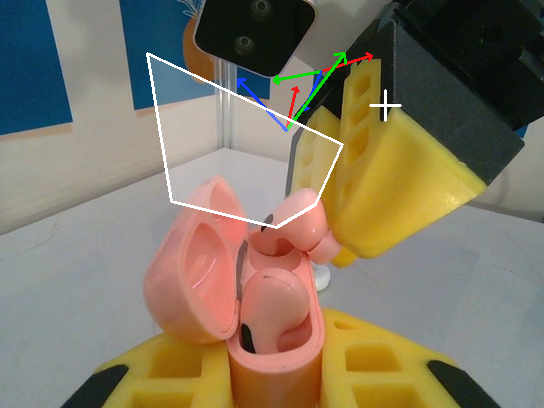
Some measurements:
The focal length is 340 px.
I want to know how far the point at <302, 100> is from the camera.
77.6 centimeters
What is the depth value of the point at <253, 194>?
62.5 centimeters
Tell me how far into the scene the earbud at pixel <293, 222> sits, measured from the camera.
9.1 centimeters
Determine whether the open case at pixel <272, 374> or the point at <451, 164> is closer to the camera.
The open case at pixel <272, 374>
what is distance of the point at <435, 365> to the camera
6.1 centimeters
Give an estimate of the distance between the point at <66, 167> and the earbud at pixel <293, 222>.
58.9 centimeters
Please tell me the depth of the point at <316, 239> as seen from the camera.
9.2 centimeters
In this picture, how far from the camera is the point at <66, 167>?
55.7 centimeters
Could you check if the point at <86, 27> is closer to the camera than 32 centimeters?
No
